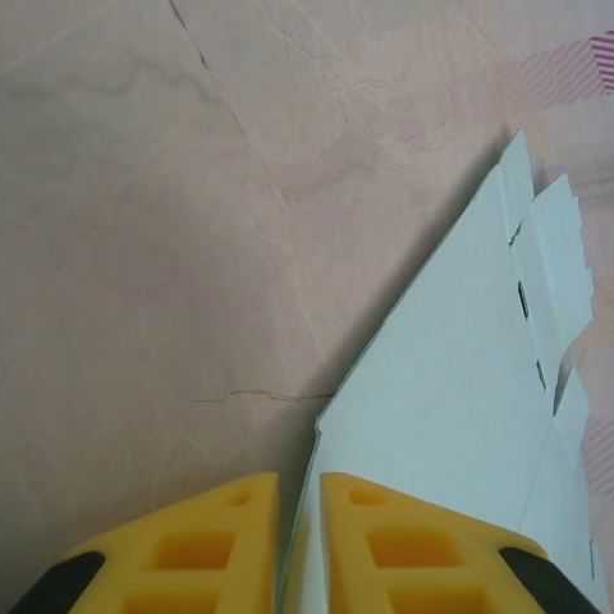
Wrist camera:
**Which direction, left or right, aligns the end effector with the blank seen at (456, 371)?**
Right

**From the tips of the fingers, how far forward along the approach axis is the blank seen at (456, 371) (m)?**
Approx. 0.080 metres

